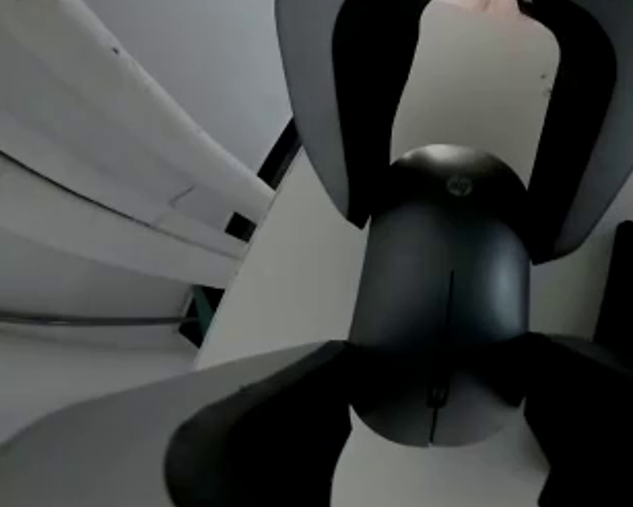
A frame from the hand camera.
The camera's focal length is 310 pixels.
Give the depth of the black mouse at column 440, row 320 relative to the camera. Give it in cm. 7.3cm
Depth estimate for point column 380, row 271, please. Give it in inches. 3.4in
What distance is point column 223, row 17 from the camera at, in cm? 75.1cm
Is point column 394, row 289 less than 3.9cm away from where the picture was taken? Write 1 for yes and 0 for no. 0
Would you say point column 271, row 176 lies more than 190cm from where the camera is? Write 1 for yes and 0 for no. 0
